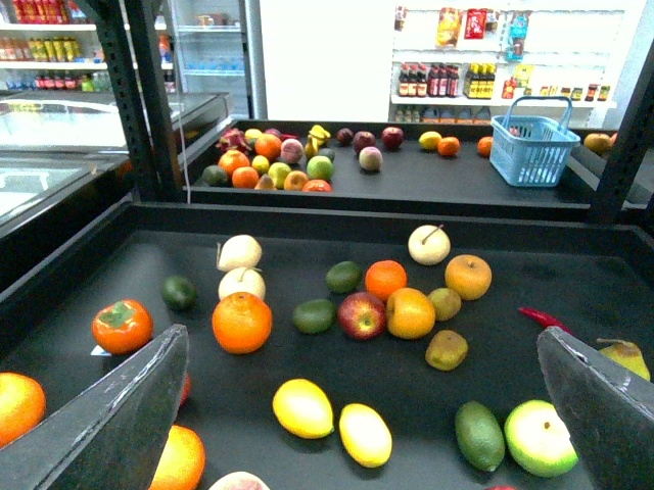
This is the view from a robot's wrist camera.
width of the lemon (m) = 0.06
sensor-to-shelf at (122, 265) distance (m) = 0.91
